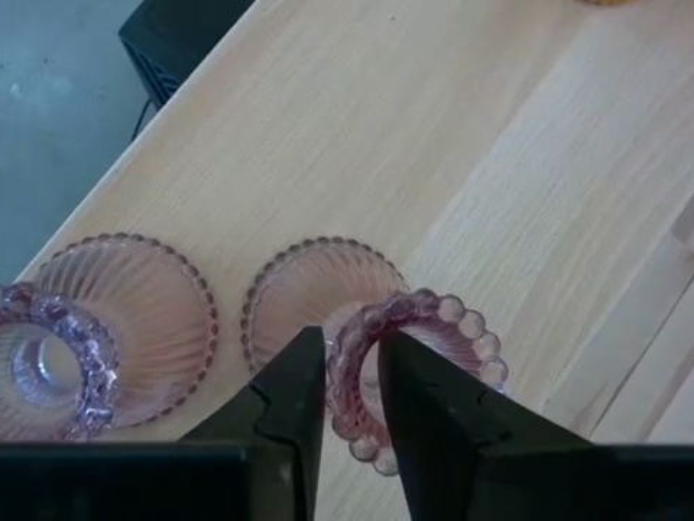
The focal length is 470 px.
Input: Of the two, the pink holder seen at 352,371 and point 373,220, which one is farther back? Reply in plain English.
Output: Out of the pink holder seen at 352,371 and point 373,220, the one further from the camera is point 373,220.
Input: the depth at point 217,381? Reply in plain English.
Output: Along the camera's viewing axis, point 217,381 is 0.172 metres out.
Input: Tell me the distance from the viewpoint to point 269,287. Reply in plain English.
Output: Relative to the camera, point 269,287 sits at a depth of 0.175 metres.
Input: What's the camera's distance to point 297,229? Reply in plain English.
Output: The estimated depth of point 297,229 from the camera is 0.180 metres.
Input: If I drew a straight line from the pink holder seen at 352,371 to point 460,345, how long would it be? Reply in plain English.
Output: A string stretched from the pink holder seen at 352,371 to point 460,345 would measure 0.024 metres.
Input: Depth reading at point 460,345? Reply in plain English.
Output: The estimated depth of point 460,345 from the camera is 0.100 metres.
